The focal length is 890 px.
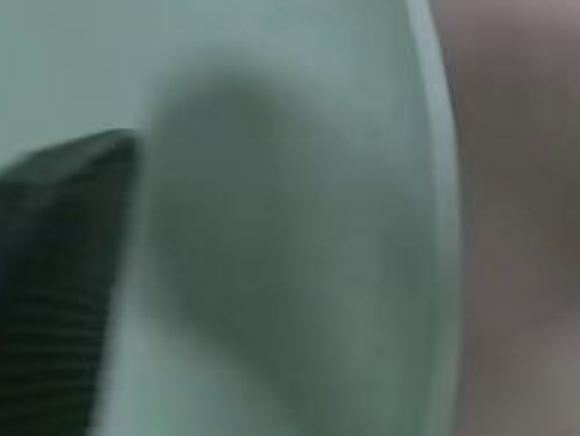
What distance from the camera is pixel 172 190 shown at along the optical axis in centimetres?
10.6

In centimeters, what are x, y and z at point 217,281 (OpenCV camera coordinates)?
(-0.8, 0.7, 10.5)

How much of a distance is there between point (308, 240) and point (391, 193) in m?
0.01

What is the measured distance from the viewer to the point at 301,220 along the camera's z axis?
0.336 feet

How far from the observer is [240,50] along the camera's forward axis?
0.11 m

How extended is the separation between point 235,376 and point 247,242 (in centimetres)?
1.5

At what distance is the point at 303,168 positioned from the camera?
0.336ft

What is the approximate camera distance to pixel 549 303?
10.3 cm

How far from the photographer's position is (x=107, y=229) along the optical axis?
0.294ft

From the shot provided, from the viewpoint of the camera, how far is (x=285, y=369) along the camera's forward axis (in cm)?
10.4

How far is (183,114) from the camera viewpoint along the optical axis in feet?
0.36

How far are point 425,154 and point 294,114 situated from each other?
1.6cm

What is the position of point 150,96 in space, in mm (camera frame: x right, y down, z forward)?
(-17, -15, 110)

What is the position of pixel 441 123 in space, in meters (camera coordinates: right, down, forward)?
(0.018, -0.011, 0.103)

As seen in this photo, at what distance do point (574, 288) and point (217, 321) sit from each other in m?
0.04

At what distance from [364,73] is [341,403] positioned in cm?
3.7

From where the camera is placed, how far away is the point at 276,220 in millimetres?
103

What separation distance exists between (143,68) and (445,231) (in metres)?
0.04
